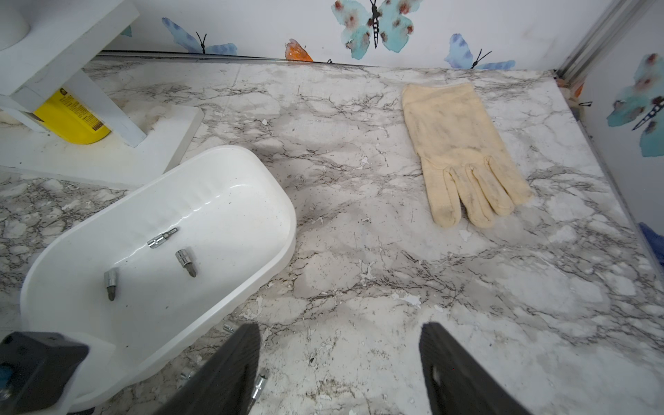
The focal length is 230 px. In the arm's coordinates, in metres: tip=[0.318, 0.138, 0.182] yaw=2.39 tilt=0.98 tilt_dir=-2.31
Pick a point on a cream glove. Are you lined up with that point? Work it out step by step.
Cream glove: at (469, 169)
Where the gripper would land if lowered vertically: (338, 343)
Offset right in the picture: about 0.185 m
Offset up in the picture: about 0.202 m
Picture right, in the arm's axes = (cos(yaw), sin(yaw)) = (cos(2.39), sin(2.39)) = (-0.731, 0.683)
Picture up, in the arm's axes = (-sin(yaw), cos(yaw)) = (-0.683, -0.731)
Move = offset right * picture right + offset up * picture up = 0.185 * (-0.731, 0.683) + 0.202 * (-0.683, -0.731) = (-0.273, -0.021) m
New position = tip + move = (0.318, 0.138) + (-0.273, -0.021) = (0.045, 0.117) m
Length of the move = sqrt((-0.273)^2 + (-0.021)^2) = 0.274 m
Lined up (within 0.02 m)? 0.274 >= 0.02, so no
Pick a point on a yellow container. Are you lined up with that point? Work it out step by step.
Yellow container: at (63, 116)
Where the gripper would land if lowered vertically: (338, 343)
Offset right in the picture: about -0.363 m
Offset up in the picture: about 0.244 m
Picture right, in the arm's axes = (cos(yaw), sin(yaw)) = (cos(2.39), sin(2.39)) = (-0.731, 0.683)
Picture up, in the arm's axes = (-sin(yaw), cos(yaw)) = (-0.683, -0.731)
Move = offset right * picture right + offset up * picture up = -0.363 * (-0.731, 0.683) + 0.244 * (-0.683, -0.731) = (0.099, -0.426) m
New position = tip + move = (0.318, 0.138) + (0.099, -0.426) = (0.417, -0.288) m
Length of the move = sqrt(0.099^2 + (-0.426)^2) = 0.437 m
Lined up (within 0.02 m)? 0.437 >= 0.02, so no
